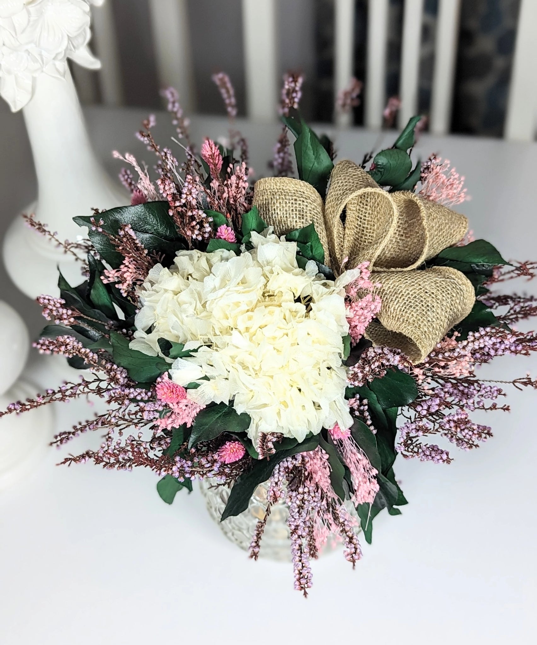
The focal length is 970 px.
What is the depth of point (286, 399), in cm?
58.4
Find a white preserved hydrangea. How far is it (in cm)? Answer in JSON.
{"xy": [253, 334], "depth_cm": 57.6}
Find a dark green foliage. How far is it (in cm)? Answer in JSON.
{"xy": [261, 476], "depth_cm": 61.4}
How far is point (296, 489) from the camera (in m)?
0.636
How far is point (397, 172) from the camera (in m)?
0.665
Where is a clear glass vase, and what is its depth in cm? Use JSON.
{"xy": [251, 516], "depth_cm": 72.9}
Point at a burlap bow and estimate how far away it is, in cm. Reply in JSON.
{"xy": [383, 248], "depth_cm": 62.2}
